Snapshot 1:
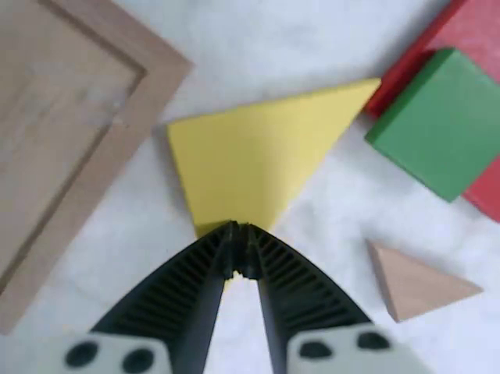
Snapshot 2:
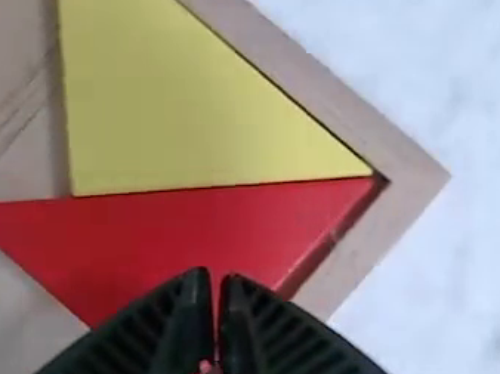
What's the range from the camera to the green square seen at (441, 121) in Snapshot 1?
Its depth is about 0.120 m.

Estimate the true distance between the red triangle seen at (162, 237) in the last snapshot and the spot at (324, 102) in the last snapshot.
Roughly 0.054 m.

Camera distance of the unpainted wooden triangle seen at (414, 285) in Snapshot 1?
It's about 0.146 m away.

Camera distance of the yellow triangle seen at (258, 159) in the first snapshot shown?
The yellow triangle seen at (258, 159) in the first snapshot shown sits about 0.127 m away.

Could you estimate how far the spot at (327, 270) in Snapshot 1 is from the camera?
Estimated at 0.150 m.

